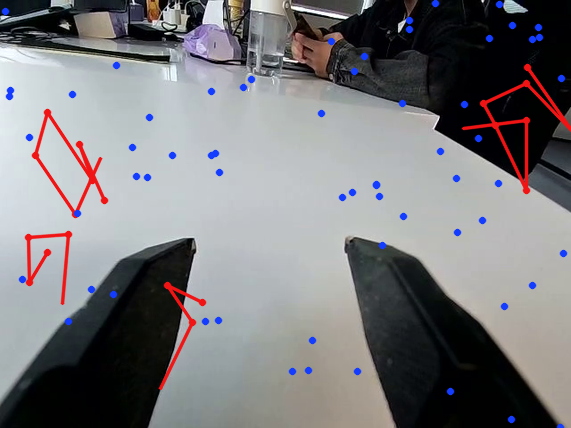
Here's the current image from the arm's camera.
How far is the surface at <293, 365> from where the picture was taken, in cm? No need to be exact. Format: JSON {"value_cm": 11}
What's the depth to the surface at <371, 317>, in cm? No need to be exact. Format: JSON {"value_cm": 8}
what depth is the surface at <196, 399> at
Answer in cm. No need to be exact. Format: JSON {"value_cm": 9}
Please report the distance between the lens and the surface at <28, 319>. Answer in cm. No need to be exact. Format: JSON {"value_cm": 11}
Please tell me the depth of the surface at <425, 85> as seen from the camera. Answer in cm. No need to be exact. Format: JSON {"value_cm": 63}
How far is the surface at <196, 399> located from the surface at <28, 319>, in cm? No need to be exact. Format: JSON {"value_cm": 8}
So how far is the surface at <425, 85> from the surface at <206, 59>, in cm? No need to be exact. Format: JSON {"value_cm": 53}
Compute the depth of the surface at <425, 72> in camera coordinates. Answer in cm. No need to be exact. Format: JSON {"value_cm": 62}
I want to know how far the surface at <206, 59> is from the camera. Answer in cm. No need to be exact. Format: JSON {"value_cm": 68}
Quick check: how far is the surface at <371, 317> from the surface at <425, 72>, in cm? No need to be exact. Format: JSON {"value_cm": 73}
